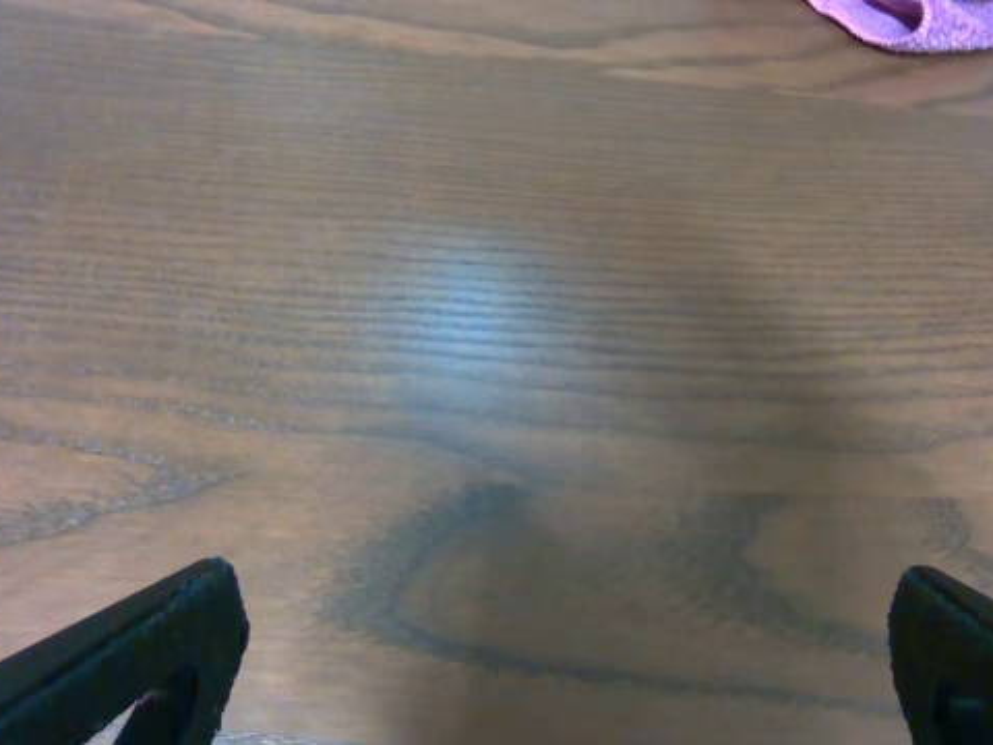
<question>Is the purple cloth @ x=903, y=30 positioned to the left or right of the gripper in this frame?</question>
<answer>Right.</answer>
<question>From the tips of the fingers, how far forward along the approach axis is the purple cloth @ x=903, y=30?</question>
<answer>10.4 inches.</answer>
